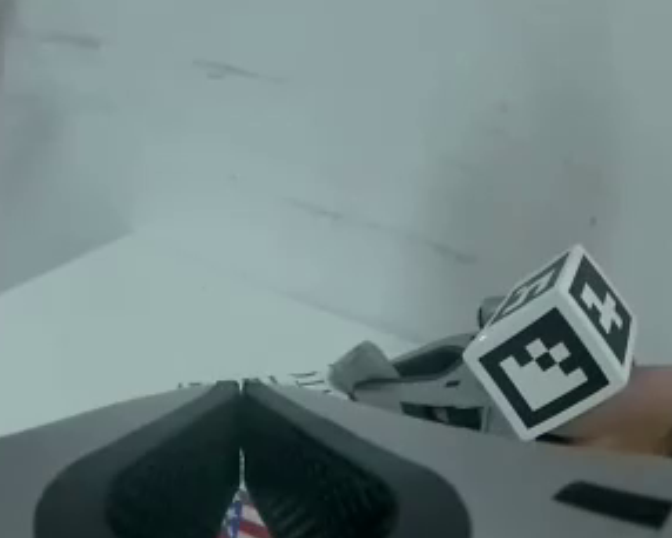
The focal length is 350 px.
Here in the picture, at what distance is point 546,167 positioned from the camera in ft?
1.57

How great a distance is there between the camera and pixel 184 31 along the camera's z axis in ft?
1.30

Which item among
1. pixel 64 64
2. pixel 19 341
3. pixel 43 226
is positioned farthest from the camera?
pixel 43 226

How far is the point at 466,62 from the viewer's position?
1.404 ft

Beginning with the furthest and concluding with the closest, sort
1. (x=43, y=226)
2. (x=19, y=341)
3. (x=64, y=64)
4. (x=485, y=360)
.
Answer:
(x=43, y=226) > (x=64, y=64) > (x=19, y=341) > (x=485, y=360)

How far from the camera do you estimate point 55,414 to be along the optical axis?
20.1cm

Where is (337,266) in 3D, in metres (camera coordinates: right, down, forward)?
(0.002, -0.003, 0.515)

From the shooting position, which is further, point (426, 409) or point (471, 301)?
point (471, 301)

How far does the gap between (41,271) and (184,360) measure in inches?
17.65

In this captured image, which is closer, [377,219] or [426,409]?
[426,409]

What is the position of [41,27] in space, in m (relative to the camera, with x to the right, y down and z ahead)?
(-0.476, -0.401, 0.369)

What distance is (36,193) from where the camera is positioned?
1.539 ft

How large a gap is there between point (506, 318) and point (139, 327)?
1.051 feet

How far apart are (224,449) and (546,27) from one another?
0.59 metres

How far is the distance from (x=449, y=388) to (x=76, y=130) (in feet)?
1.97

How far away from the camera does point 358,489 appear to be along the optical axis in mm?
74

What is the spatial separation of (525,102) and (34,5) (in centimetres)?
80.1

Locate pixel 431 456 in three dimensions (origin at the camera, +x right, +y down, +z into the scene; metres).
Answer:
(0.022, 0.042, 0.079)

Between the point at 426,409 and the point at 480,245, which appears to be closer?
the point at 426,409

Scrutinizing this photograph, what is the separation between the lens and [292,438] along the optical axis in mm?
90

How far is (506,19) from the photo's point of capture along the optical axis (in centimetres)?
41.0

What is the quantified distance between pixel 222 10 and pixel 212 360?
1.483ft

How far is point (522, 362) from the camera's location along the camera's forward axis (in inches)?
7.39
